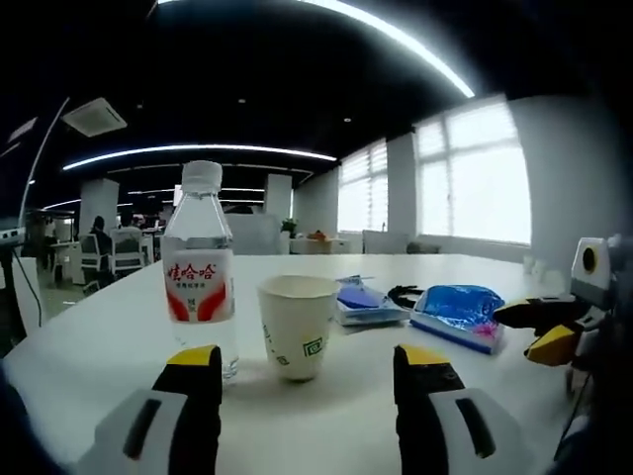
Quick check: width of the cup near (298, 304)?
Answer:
5.2 cm
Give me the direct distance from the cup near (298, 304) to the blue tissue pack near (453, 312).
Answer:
approx 22.2 cm
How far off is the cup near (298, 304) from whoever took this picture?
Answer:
The cup near (298, 304) sits about 13.4 cm away.
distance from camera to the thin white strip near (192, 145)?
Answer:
About 306.7 cm.
